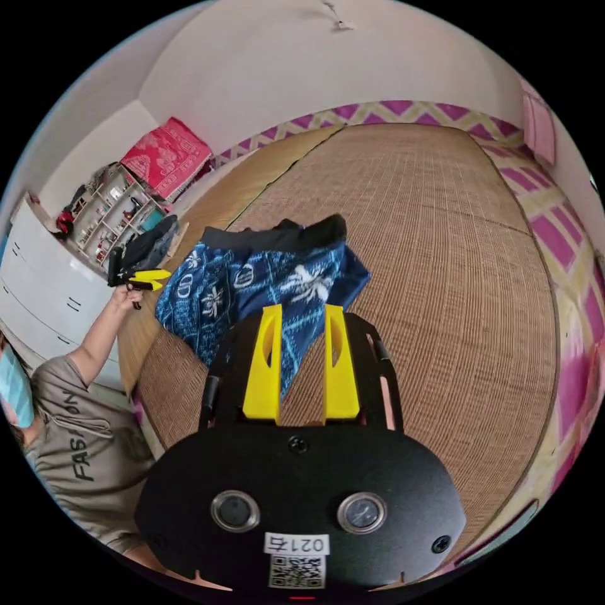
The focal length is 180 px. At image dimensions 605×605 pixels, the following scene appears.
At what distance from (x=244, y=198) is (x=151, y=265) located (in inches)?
25.40

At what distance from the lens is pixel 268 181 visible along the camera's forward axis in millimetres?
775

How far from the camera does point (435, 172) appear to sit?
1.412 feet

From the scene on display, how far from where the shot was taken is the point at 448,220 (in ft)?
1.103

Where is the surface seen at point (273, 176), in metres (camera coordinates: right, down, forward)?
(-0.168, -0.706, 0.793)

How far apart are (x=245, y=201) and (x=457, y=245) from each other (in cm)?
86.1

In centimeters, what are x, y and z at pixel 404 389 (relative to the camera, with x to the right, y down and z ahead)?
(15.8, 12.7, 24.0)

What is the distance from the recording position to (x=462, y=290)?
26.4cm

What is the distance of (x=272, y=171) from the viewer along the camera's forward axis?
2.764 feet

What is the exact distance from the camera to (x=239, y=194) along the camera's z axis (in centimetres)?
84.9

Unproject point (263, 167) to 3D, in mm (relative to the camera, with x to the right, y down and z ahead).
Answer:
(-280, -951, 965)

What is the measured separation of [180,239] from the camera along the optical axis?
82.4 centimetres

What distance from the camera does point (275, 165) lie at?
0.888m

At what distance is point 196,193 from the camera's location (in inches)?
58.83
